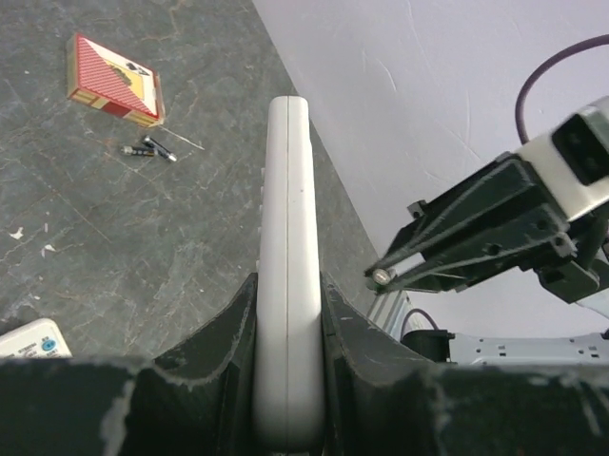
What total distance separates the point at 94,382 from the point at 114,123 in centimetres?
44.6

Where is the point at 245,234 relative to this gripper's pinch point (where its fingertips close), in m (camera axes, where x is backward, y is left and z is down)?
(-0.388, 0.073, -0.011)

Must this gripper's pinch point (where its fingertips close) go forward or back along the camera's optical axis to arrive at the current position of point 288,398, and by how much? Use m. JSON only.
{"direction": "back", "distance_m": 0.060}

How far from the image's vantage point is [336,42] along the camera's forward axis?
78.4 cm

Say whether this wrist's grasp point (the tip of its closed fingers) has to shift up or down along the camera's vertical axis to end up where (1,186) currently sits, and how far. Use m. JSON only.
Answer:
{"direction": "up", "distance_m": 0.051}

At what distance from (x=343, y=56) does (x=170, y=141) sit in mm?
446

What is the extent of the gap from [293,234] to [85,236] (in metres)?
0.31

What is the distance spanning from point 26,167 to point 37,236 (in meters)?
0.06

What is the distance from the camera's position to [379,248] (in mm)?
894

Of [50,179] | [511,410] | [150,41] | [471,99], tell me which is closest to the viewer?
[511,410]

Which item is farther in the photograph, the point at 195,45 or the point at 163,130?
the point at 195,45

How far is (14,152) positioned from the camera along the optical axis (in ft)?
1.08

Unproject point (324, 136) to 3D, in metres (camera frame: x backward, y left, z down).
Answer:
(-0.856, -0.042, -0.191)

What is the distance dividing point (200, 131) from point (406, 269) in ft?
1.18

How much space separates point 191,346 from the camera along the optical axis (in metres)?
0.08

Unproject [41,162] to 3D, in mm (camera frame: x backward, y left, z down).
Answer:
(-346, 226, -56)

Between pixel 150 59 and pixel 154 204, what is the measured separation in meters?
0.20

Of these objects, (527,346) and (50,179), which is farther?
(527,346)

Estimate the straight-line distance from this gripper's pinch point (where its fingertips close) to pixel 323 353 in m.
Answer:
0.05

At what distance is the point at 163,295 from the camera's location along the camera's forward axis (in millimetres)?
403

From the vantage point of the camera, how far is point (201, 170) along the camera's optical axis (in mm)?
507

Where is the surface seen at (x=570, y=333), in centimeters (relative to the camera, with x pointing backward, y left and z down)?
(-80.6, -51.8, 20.7)

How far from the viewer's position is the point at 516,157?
27.6 centimetres

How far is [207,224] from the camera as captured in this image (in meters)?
0.49

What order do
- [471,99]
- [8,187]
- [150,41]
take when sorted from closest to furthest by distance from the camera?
[8,187] → [150,41] → [471,99]

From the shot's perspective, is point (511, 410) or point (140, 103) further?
point (140, 103)

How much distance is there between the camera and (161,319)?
1.289ft
